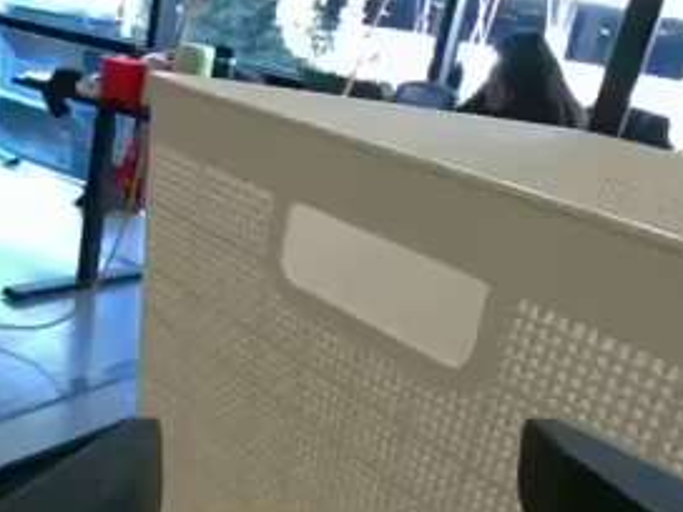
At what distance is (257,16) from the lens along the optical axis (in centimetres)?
363.7

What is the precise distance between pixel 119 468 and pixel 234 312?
114mm

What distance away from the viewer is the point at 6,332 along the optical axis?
2478mm

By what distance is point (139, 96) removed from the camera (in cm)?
240.0

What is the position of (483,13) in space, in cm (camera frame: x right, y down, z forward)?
(53.5, -93.5, 331.7)

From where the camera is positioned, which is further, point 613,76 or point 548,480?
point 613,76

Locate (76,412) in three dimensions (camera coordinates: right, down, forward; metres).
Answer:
(-0.717, 0.423, 2.106)

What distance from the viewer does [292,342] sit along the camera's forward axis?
0.613 feet

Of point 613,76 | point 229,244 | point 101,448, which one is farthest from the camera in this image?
point 613,76

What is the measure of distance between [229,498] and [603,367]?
4.42 inches

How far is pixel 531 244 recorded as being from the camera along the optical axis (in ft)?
0.470

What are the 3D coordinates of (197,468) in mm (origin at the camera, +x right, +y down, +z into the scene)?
(-42, 61, 228)

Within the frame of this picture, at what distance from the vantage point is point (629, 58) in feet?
3.871

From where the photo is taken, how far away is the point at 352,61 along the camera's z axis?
11.525ft

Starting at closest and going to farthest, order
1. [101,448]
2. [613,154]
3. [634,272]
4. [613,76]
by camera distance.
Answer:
[101,448]
[634,272]
[613,154]
[613,76]

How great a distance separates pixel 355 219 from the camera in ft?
0.542

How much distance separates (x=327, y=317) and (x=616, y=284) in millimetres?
67

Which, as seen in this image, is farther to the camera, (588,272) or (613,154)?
(613,154)

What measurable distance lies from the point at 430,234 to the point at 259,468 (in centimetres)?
8.1

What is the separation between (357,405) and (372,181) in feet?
0.161

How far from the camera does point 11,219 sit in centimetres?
355.3
